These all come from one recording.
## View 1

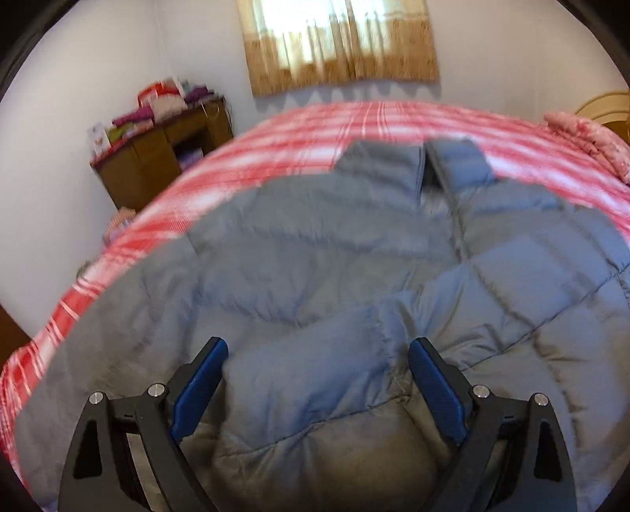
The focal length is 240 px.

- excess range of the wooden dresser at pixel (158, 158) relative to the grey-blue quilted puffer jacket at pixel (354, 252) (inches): 40.0
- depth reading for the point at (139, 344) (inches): 5.9
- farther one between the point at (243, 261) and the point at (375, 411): point at (243, 261)
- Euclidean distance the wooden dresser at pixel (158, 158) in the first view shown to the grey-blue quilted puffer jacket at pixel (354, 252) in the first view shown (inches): 64.3
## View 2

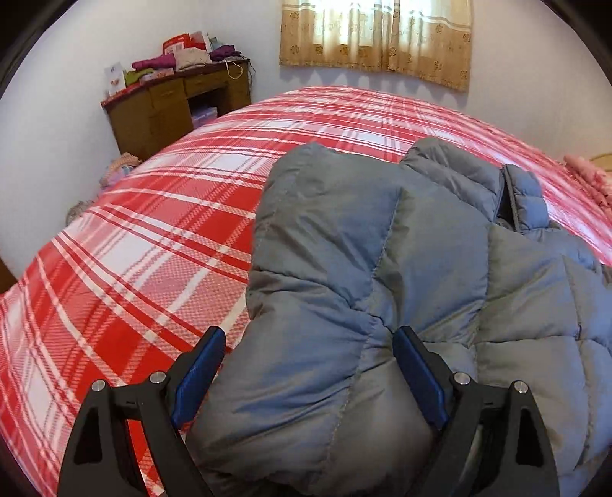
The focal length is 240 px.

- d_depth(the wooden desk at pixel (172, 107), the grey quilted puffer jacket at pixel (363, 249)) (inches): 36.3
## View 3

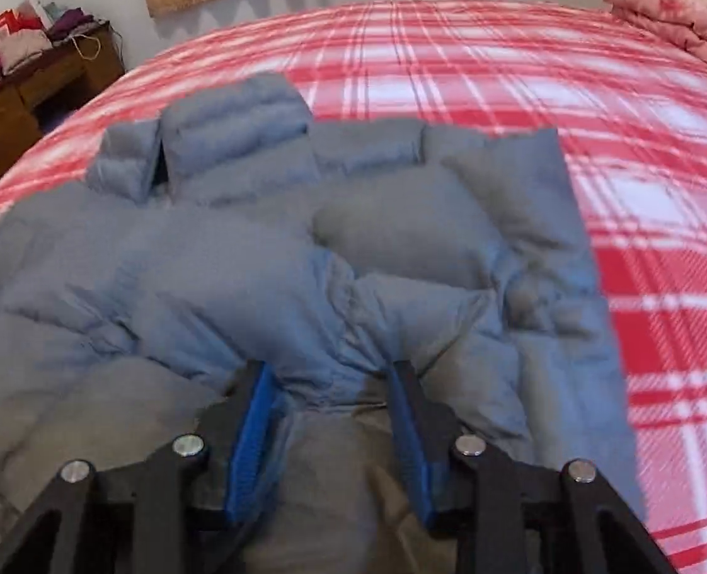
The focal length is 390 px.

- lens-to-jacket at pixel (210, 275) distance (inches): 5.3
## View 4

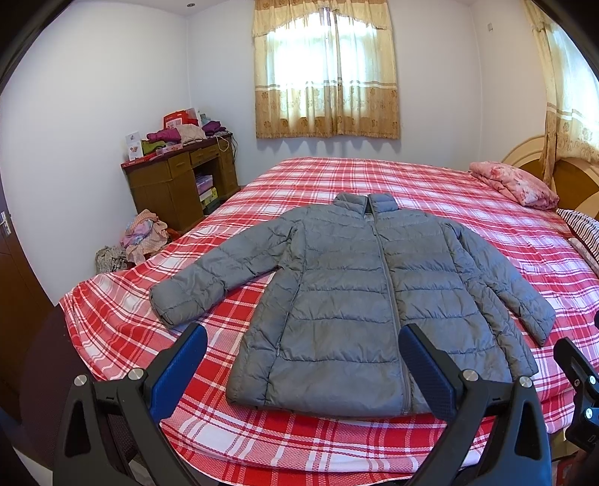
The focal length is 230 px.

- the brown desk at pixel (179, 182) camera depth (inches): 67.2
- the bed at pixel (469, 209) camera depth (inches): 30.8
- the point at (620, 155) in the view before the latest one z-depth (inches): 9.0
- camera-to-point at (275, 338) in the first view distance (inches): 5.2
